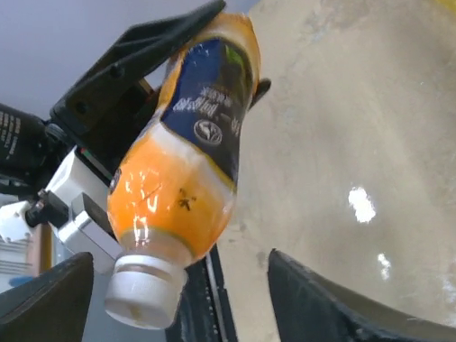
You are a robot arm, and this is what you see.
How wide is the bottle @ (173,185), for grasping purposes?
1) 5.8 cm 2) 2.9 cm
1) 5.8 cm
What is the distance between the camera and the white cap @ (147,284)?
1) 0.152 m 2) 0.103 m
1) 0.152 m
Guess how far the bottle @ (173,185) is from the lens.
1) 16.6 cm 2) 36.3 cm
1) 16.6 cm
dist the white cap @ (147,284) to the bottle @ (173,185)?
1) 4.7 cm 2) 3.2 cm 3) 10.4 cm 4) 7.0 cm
1) 4.7 cm
